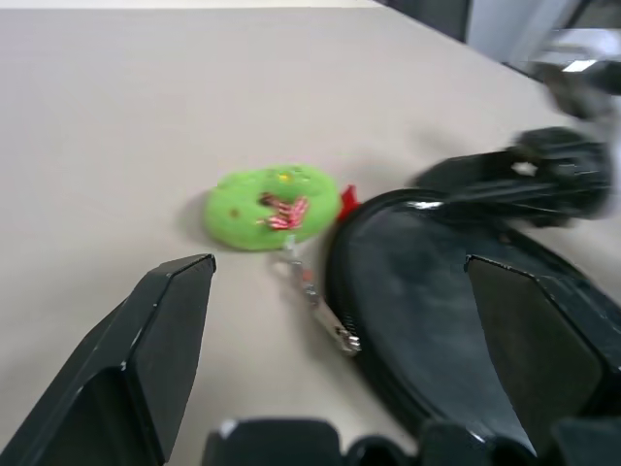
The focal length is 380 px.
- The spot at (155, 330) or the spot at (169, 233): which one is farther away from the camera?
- The spot at (169, 233) sits farther back.
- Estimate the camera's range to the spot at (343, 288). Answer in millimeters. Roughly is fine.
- Its depth is about 184 millimetres.
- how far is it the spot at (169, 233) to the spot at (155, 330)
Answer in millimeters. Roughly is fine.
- The distance is about 144 millimetres.
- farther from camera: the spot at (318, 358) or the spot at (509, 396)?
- The more distant is the spot at (318, 358).
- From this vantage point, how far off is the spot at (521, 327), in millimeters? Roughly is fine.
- That's 79 millimetres.
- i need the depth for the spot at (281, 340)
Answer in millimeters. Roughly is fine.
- Estimated at 168 millimetres.
